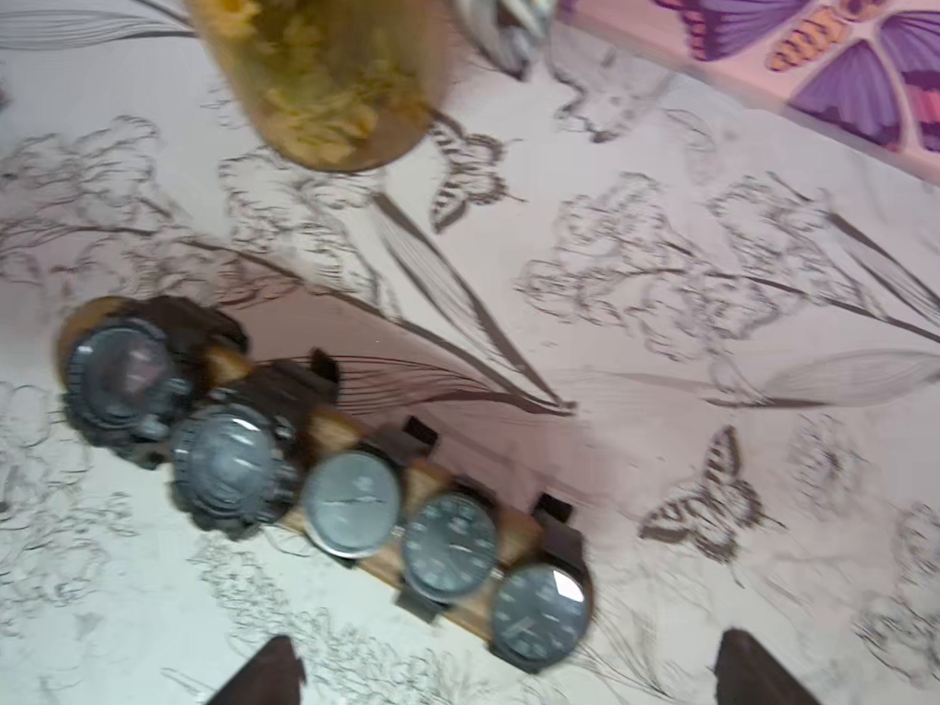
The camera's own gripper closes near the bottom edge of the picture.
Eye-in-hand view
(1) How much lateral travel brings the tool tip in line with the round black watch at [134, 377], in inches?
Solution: left by 5.9 in
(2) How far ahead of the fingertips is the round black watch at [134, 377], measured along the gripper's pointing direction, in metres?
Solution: ~0.117 m
